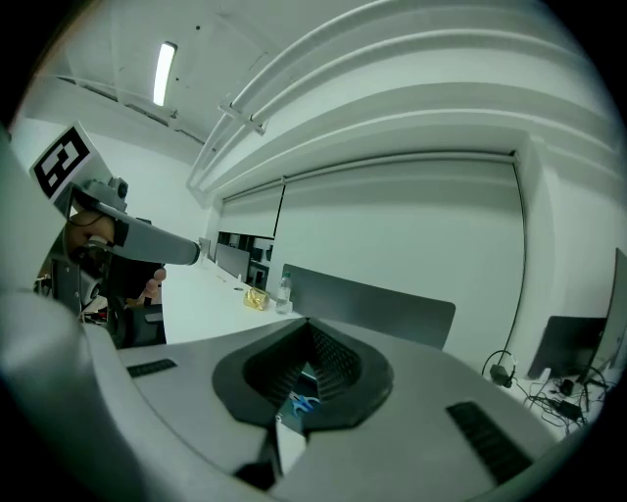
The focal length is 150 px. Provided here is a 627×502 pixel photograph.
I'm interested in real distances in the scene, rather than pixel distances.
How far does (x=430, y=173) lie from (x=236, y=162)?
1.980 meters

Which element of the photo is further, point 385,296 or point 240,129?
point 240,129

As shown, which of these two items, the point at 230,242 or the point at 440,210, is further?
the point at 230,242

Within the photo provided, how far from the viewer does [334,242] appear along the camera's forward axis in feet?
3.246

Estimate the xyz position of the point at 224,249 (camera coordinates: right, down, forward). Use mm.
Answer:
(-907, 12, 1395)

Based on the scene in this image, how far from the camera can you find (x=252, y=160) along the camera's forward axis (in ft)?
4.769

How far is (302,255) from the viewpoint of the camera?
3.749ft

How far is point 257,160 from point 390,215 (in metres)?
1.481

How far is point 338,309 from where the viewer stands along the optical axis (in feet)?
2.023

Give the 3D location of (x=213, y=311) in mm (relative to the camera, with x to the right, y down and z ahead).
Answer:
(-456, 288, 572)

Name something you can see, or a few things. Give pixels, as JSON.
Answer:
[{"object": "scissors", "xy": [302, 402]}]

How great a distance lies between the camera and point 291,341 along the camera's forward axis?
0.089m

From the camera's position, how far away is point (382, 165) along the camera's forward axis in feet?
2.772

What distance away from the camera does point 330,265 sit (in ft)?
3.220

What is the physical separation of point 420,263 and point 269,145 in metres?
1.519

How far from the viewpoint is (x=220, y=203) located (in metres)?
2.400

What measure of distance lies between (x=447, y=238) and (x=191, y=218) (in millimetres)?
3636

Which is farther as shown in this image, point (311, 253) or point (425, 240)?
point (311, 253)
